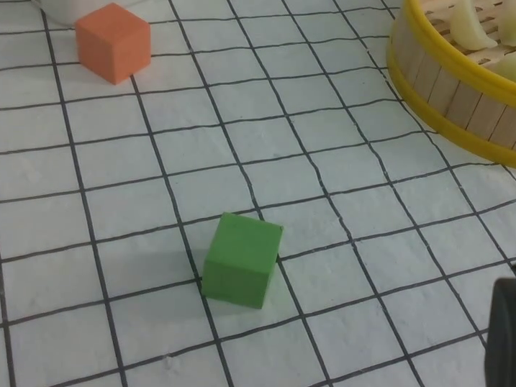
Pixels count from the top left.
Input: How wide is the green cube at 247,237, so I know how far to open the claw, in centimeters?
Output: roughly 3.6 cm
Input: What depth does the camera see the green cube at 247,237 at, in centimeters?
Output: Around 35.7 cm.
